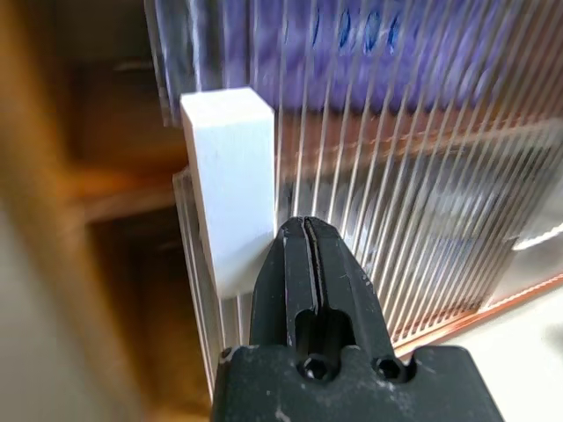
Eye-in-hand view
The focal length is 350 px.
the camera and the white handle near 230,185 more than 18 cm apart?
no
distance camera the spot at pixel 379,328
Measure in cm. Leave out the unit.
6.9
Which is the more faraway one, the spot at pixel 262,243 or the spot at pixel 223,375?
spot at pixel 262,243
If you stretched a string from the spot at pixel 212,239 straight to the white handle near 230,185, how long would it be in cm? Leave out the unit.
1.7
How much distance separates the camera from the spot at pixel 212,239 in cm? Leave out the unit.
9.6
Give me the range from the camera to the spot at pixel 219,135. Measure in cm. Leave out the unit.
8.3
Give an estimate of the distance between the spot at pixel 314,265 and the spot at pixel 379,328. Measure in cm. Leave out the unit.
2.2
